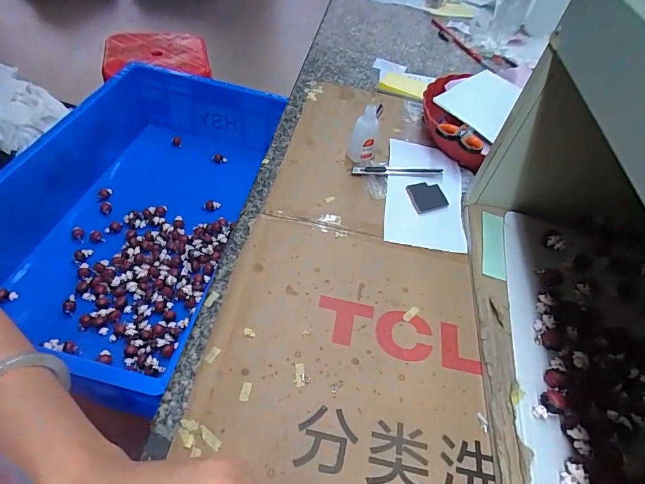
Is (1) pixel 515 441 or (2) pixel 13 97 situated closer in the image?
(1) pixel 515 441

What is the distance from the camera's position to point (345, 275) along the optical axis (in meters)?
0.433

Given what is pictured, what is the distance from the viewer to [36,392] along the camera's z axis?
0.832ft

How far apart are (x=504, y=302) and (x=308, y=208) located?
248mm

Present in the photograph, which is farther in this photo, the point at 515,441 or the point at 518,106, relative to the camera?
the point at 518,106

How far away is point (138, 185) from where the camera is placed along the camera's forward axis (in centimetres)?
114.4

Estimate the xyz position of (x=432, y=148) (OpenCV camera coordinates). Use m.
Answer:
(0.170, -0.145, 0.604)

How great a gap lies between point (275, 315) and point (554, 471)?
267mm

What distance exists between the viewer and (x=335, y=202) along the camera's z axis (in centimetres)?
51.3

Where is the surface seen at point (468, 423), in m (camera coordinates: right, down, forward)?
(0.131, 0.162, 0.350)

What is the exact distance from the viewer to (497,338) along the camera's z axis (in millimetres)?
395

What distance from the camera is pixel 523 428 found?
32.9cm

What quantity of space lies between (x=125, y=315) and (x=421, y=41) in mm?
839

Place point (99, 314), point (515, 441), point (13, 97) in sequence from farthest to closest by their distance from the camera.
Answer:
point (13, 97)
point (99, 314)
point (515, 441)

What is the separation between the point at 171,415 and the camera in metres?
0.327

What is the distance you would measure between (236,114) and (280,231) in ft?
1.859

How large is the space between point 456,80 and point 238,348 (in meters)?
0.571

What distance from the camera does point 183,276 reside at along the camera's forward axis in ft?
2.267

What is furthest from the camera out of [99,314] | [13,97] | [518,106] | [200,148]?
[200,148]

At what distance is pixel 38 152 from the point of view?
33.23 inches

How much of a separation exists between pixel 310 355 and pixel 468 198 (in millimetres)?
302

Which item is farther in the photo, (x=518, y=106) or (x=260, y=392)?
(x=518, y=106)

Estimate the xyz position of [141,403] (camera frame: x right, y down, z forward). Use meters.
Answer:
(-0.198, 0.176, 0.428)
